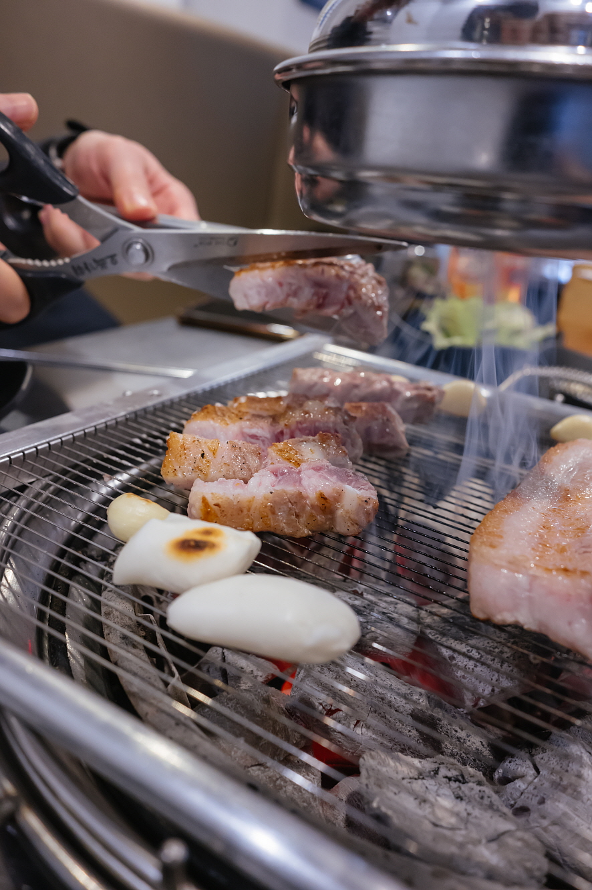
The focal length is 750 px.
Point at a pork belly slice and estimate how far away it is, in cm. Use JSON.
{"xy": [288, 499], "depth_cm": 23.7}
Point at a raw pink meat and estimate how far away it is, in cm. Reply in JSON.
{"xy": [319, 292], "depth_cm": 29.9}
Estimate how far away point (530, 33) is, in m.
0.166
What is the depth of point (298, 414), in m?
0.287
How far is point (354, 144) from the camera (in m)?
0.185
